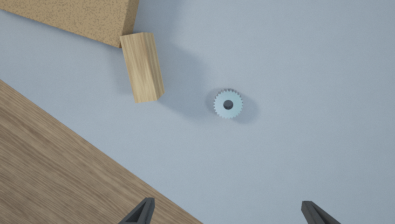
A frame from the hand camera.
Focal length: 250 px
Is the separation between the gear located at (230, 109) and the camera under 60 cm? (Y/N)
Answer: Y
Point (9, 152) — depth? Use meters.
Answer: Around 1.534 m.
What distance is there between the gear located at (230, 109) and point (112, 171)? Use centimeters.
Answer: About 133.2 cm.
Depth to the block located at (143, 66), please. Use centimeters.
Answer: It's about 31.9 cm away.
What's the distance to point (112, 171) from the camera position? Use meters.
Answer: Depth: 1.506 m.
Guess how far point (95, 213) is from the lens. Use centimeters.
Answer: I'd estimate 161.3 cm.
